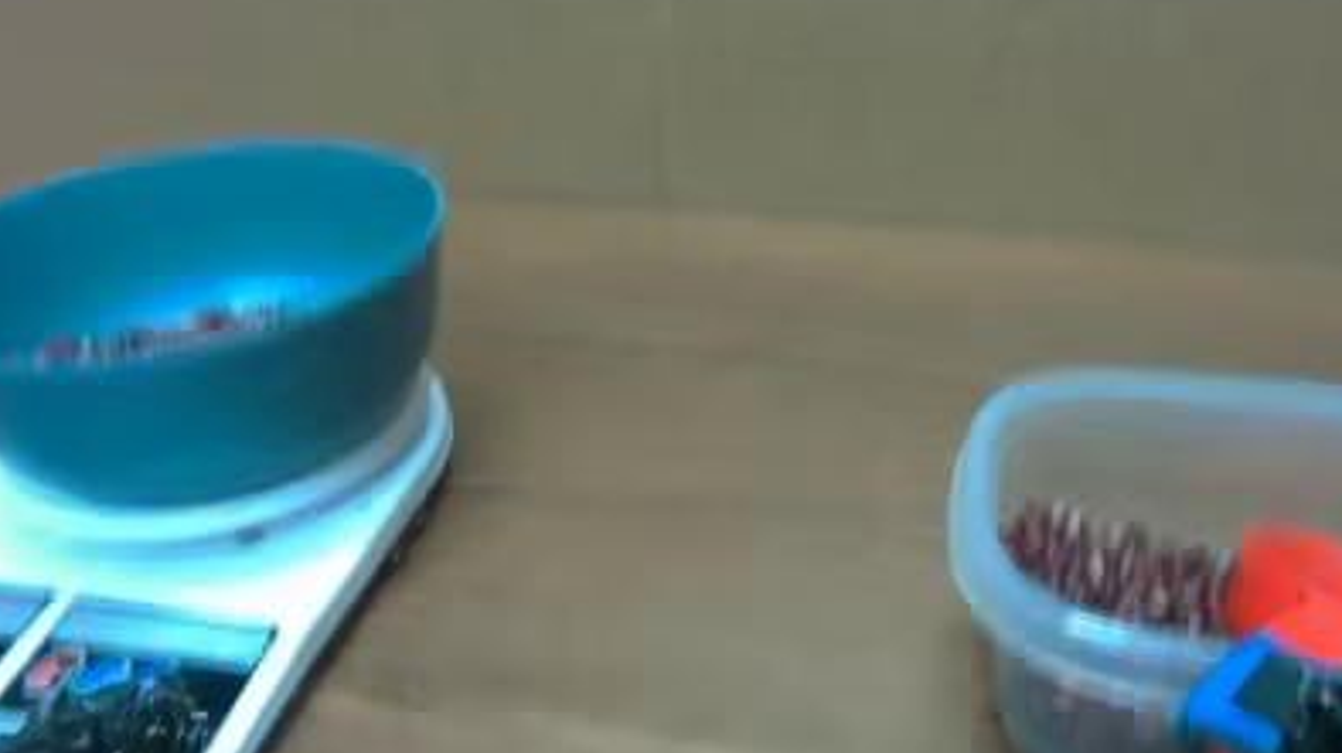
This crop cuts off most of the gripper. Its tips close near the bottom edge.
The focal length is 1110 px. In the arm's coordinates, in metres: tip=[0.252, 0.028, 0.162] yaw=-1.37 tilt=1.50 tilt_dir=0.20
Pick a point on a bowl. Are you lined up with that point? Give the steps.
Bowl: at (257, 223)
Where the gripper would land, going straight down: below the image
Error right in the image ≈ -0.195 m
Error up in the image ≈ 0.336 m
Image right, in the arm's axes = (cos(yaw), sin(yaw)) = (cos(-1.37), sin(-1.37)) = (0.199, -0.980)
Image up, in the arm's axes = (-sin(yaw), cos(yaw)) = (0.980, 0.199)
Move = error right × image right + error up × image up = -0.195 × (0.199, -0.980) + 0.336 × (0.980, 0.199) = (0.290, 0.258) m
Target = tip + move = (0.252, 0.028) + (0.290, 0.258) = (0.542, 0.286) m
Distance to move = √(0.290² + 0.258²) = 0.388 m
Lined up (within 0.02 m)? 0.388 ≥ 0.02, so no
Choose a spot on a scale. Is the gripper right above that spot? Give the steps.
Scale: at (28, 594)
Where the gripper would land, going straight down: below the image
Error right in the image ≈ -0.215 m
Error up in the image ≈ 0.185 m
Image right, in the arm's axes = (cos(yaw), sin(yaw)) = (cos(-1.37), sin(-1.37)) = (0.199, -0.980)
Image up, in the arm's axes = (-sin(yaw), cos(yaw)) = (0.980, 0.199)
Move = error right × image right + error up × image up = -0.215 × (0.199, -0.980) + 0.185 × (0.980, 0.199) = (0.139, 0.248) m
Target = tip + move = (0.252, 0.028) + (0.139, 0.248) = (0.391, 0.276) m
Distance to move = √(0.139² + 0.248²) = 0.284 m
Lined up (within 0.02 m)? 0.284 ≥ 0.02, so no
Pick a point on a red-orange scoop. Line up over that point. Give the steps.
Red-orange scoop: at (1316, 621)
Where the gripper would land, going straight down: below the image
Error right in the image ≈ 0.127 m
Error up in the image ≈ 0.119 m
Image right, in the arm's axes = (cos(yaw), sin(yaw)) = (cos(-1.37), sin(-1.37)) = (0.199, -0.980)
Image up, in the arm's axes = (-sin(yaw), cos(yaw)) = (0.980, 0.199)
Move = error right × image right + error up × image up = 0.127 × (0.199, -0.980) + 0.119 × (0.980, 0.199) = (0.142, -0.101) m
Target = tip + move = (0.252, 0.028) + (0.142, -0.101) = (0.394, -0.073) m
Distance to move = √(0.142² + (-0.101)²) = 0.174 m
Lined up to begin with (within 0.02 m)? 0.174 ≥ 0.02, so no
